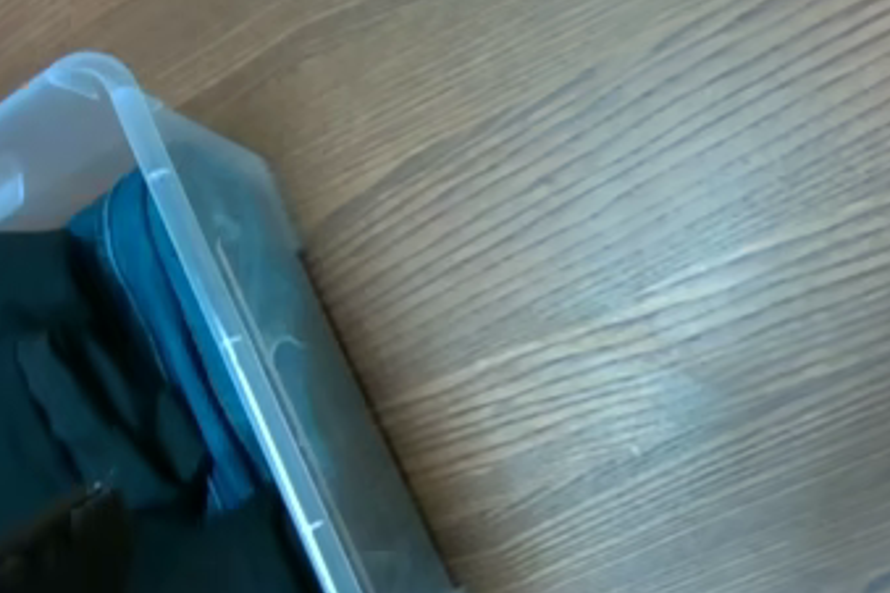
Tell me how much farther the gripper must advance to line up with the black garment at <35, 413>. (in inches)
About 9.8 inches, forward only.
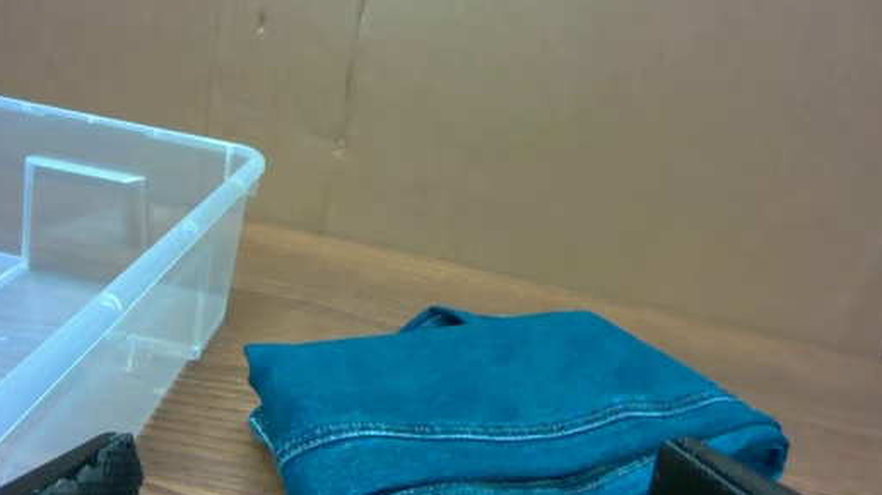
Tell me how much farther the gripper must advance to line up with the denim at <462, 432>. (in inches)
About 6.2 inches, forward only.
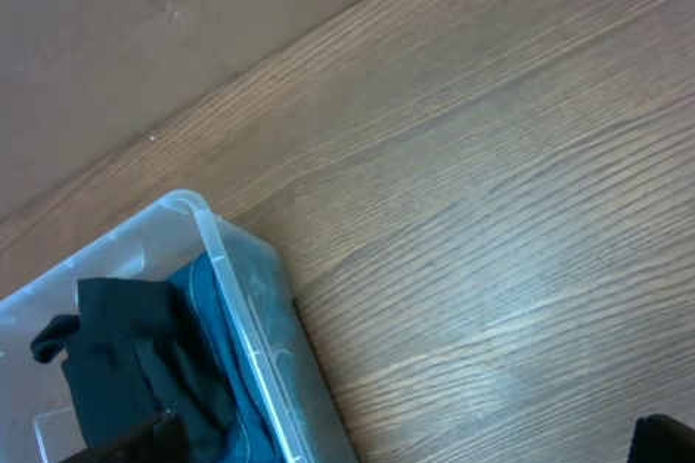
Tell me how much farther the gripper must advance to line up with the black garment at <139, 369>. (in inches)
About 10.0 inches, forward only.
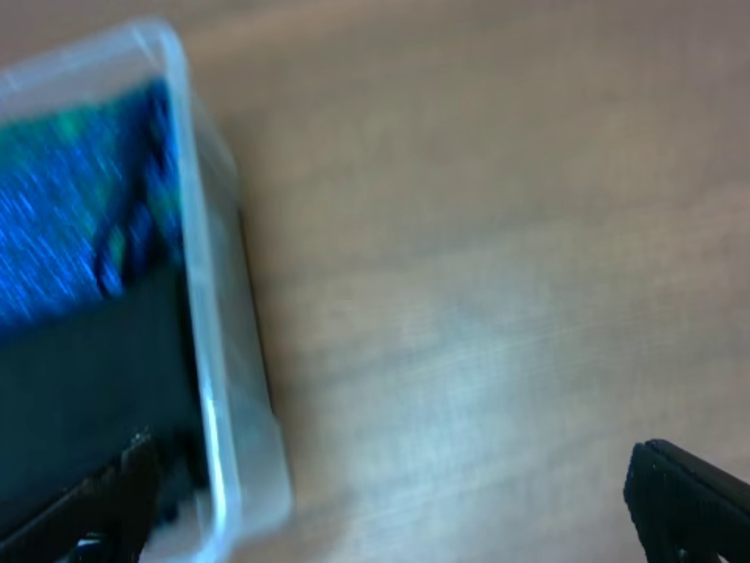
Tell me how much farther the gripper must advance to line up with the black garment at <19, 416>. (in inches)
About 5.9 inches, forward only.
